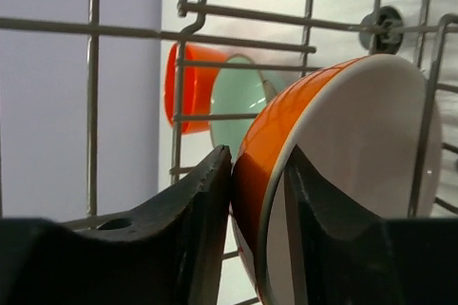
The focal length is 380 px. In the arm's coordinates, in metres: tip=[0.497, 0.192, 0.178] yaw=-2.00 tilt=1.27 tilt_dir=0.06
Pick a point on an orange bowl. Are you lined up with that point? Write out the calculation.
Orange bowl: at (365, 148)
Where the gripper would land if lowered straight down: (389, 150)
Offset right in the picture ≈ -0.008 m
Offset up in the picture ≈ 0.002 m
Picture right, in the arm's axes = (cos(yaw), sin(yaw)) = (cos(-2.00), sin(-2.00)) = (-0.416, -0.909)
Picture up, in the arm's axes = (-sin(yaw), cos(yaw)) = (0.909, -0.416)
Move = offset right × picture right + offset up × picture up = -0.008 × (-0.416, -0.909) + 0.002 × (0.909, -0.416) = (0.005, 0.006) m
New position = tip + move = (0.497, 0.192) + (0.005, 0.006) = (0.502, 0.198) m
Distance to move = √(0.005² + 0.006²) = 0.008 m
Lined up (within 0.02 m)? 0.008 < 0.02, so yes
